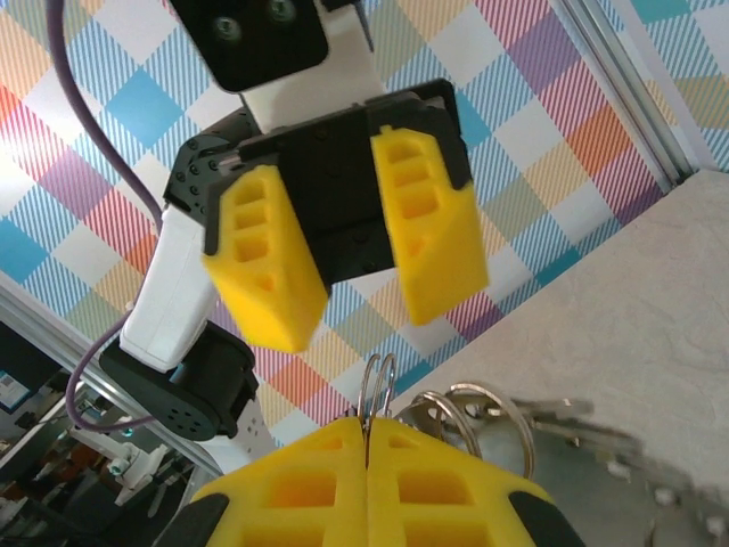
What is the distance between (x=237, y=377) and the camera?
440 mm

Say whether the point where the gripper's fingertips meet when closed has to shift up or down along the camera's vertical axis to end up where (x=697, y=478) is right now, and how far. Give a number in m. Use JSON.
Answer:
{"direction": "down", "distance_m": 0.150}

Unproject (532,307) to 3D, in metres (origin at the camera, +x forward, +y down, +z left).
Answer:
(0.743, 0.053, -0.289)

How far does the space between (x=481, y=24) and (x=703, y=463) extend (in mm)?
627

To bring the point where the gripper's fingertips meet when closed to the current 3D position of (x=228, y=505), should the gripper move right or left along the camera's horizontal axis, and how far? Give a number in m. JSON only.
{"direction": "left", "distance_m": 0.020}

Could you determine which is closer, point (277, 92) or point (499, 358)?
point (277, 92)

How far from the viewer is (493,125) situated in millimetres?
727

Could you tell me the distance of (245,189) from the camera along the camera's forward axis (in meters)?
0.149

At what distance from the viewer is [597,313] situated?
633 mm

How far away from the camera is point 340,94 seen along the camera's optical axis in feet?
0.546

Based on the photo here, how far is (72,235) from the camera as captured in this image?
75.9 centimetres

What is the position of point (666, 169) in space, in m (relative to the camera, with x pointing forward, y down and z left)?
(0.754, -0.180, -0.523)

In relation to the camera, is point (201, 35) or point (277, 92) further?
point (277, 92)

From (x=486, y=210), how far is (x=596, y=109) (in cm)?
23.5

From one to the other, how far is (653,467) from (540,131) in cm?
52.1

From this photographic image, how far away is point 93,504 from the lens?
3.322m

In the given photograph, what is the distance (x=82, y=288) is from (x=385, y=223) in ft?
2.609

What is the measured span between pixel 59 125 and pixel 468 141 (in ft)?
2.140

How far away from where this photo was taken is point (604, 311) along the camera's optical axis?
0.627 meters

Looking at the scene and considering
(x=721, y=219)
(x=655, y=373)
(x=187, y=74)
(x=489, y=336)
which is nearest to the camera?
(x=655, y=373)

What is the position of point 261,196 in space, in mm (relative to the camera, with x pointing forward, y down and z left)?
(152, -27, 33)

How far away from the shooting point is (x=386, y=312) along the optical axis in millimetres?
836

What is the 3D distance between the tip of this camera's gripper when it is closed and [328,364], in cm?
79.2

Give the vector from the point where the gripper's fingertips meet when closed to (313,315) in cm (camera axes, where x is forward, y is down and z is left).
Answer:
(5.2, -2.2, 1.6)

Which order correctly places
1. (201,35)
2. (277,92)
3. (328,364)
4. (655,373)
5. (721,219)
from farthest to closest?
(328,364), (721,219), (655,373), (277,92), (201,35)

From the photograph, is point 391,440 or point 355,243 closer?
point 391,440

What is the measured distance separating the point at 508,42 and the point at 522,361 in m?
0.488
